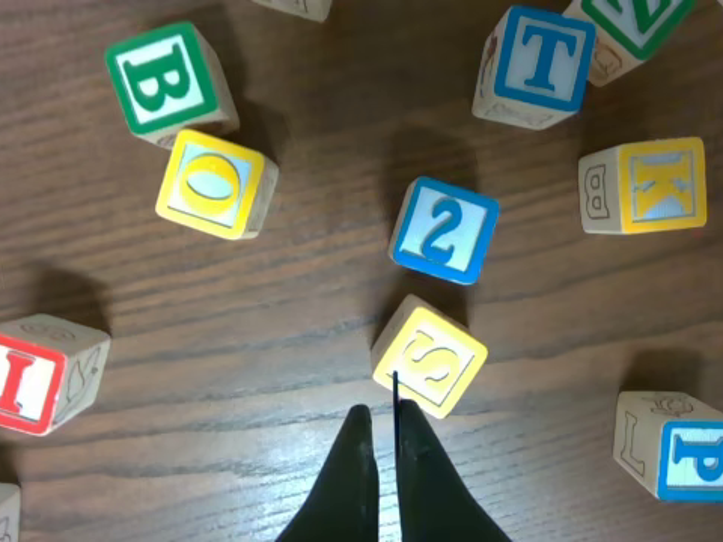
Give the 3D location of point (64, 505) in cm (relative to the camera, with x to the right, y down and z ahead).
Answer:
(-12.1, 9.6, 20.1)

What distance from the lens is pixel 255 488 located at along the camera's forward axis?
0.660ft

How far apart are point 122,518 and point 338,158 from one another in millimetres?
171

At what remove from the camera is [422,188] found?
16.1cm

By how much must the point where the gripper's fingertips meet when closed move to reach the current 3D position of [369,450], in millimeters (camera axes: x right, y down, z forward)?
(-1, -7, -20)

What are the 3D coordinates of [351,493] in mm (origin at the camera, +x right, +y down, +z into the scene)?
(-1, 29, 64)

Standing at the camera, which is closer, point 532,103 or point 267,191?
point 532,103

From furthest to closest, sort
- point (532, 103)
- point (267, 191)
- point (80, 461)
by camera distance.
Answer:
point (80, 461) → point (267, 191) → point (532, 103)

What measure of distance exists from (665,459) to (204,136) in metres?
0.193

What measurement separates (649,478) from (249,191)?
0.574 feet

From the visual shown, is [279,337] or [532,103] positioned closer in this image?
[532,103]

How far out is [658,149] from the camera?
160mm

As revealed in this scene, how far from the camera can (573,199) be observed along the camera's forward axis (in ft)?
0.630

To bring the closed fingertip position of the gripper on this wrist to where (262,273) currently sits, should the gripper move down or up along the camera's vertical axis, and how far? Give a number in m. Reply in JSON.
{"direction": "up", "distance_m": 0.034}

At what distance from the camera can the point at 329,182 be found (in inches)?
7.51

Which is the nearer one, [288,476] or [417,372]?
[417,372]

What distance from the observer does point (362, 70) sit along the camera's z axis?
0.187 m

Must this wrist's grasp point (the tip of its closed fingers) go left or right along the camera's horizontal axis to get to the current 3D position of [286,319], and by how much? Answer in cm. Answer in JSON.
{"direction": "left", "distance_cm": 3.2}

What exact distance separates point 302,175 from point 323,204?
0.045ft

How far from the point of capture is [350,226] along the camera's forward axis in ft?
0.631

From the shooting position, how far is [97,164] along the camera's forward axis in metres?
0.189

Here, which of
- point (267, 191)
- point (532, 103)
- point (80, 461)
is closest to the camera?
point (532, 103)

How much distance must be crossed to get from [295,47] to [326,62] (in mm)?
13

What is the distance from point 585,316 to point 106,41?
0.707 feet

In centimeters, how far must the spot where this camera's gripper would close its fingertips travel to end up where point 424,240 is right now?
8.3

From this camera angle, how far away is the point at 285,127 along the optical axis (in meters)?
0.189

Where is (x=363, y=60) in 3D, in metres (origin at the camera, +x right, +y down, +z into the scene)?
(0.001, -0.081, 0.187)
